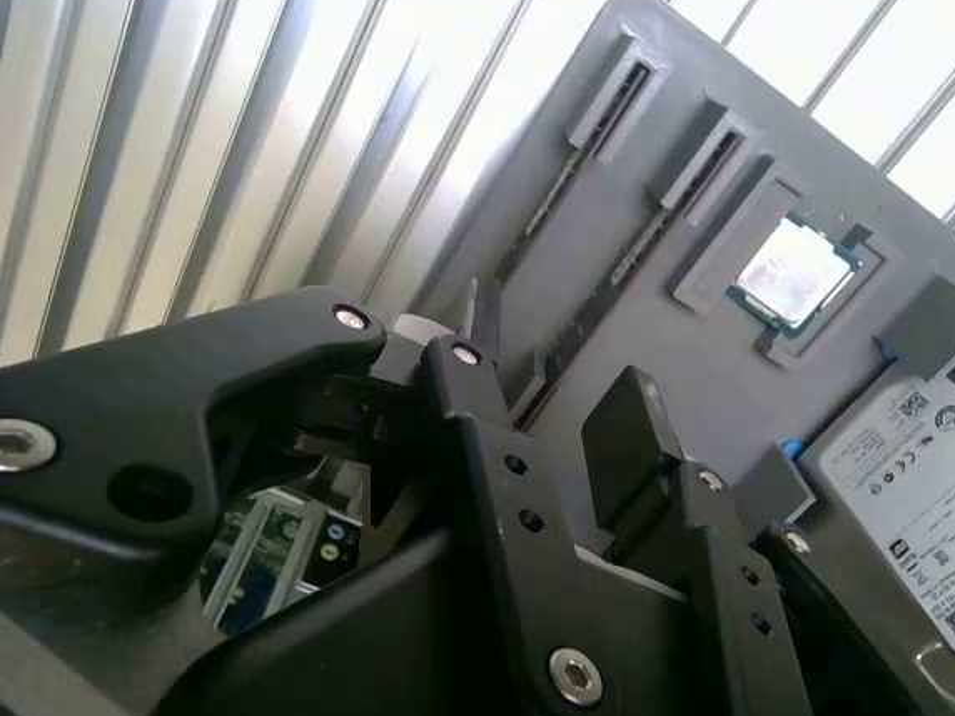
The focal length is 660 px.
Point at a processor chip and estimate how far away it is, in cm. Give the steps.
Position in the image: (798, 269)
Edge pixels: (763, 317), (825, 237)
Size in the image = sqrt((825 - 763)^2 + (317 - 237)^2) = 101 px
Physical size ≈ 3.6 cm
Distance = focal length * physical size / size in the image = 660 * 3.6 / 101 = 23.5 cm
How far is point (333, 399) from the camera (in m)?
0.101
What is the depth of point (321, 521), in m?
0.285
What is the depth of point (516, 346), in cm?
26.2
